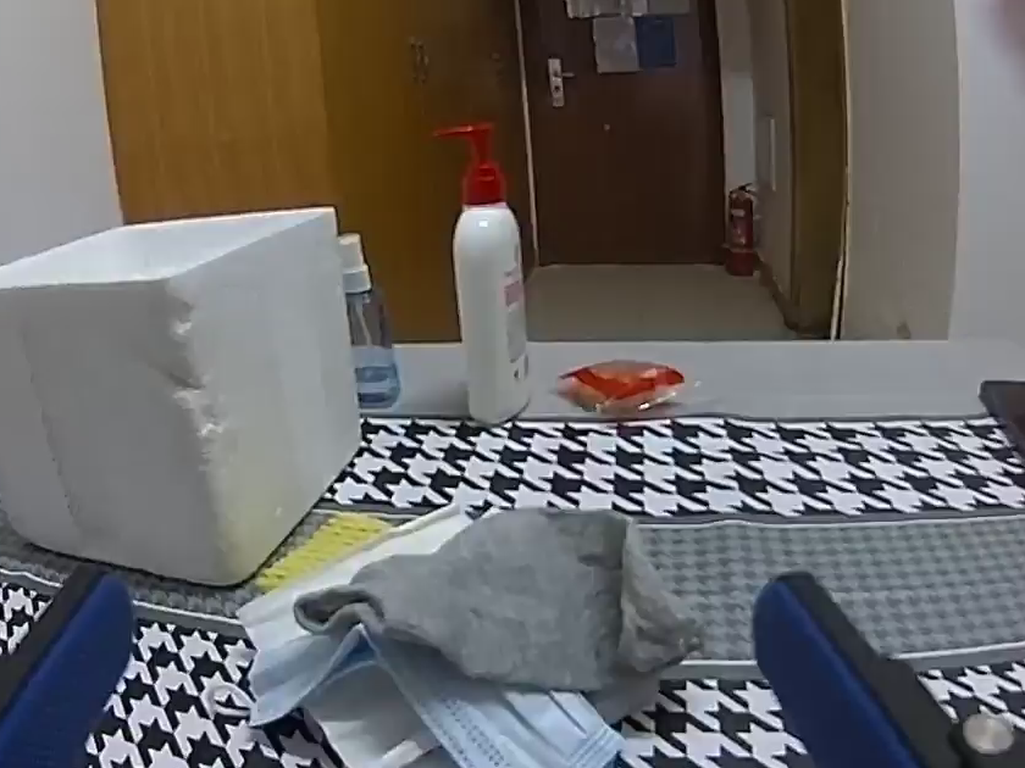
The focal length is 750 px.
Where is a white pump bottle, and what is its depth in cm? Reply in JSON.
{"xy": [491, 299], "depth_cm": 48.3}
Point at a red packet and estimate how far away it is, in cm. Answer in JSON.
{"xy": [625, 384], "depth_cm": 49.6}
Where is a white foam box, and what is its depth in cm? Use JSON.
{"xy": [161, 384], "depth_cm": 31.6}
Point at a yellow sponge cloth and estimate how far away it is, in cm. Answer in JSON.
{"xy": [326, 549], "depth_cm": 35.4}
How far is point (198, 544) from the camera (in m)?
0.344
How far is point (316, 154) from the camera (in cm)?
154.3
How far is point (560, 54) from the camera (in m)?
3.675
